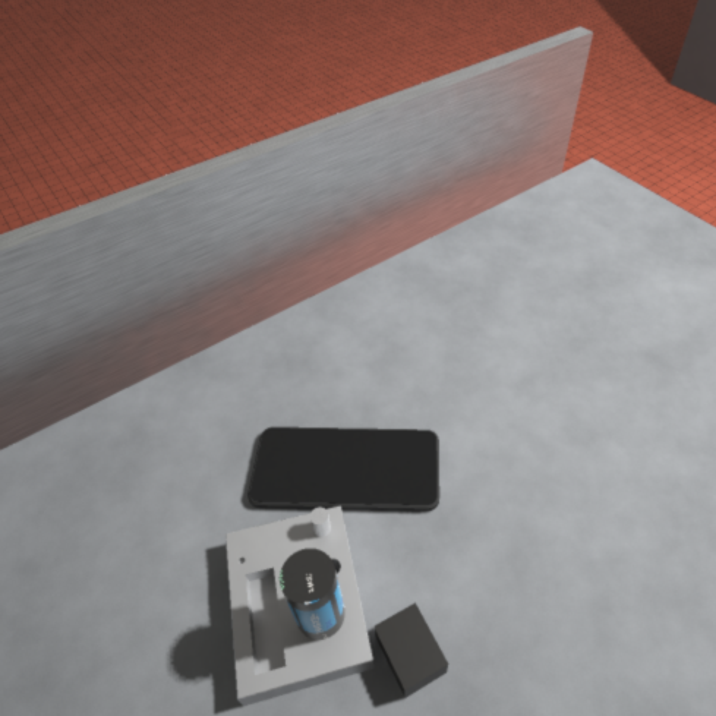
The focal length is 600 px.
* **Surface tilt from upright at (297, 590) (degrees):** 90°
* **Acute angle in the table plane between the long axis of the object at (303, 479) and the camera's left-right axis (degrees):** 4°
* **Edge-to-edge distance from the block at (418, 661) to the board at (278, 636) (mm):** 5 millimetres
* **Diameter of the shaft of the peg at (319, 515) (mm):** 12 millimetres
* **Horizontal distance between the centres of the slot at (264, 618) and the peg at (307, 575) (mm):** 35 millimetres
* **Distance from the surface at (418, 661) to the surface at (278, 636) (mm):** 91 millimetres
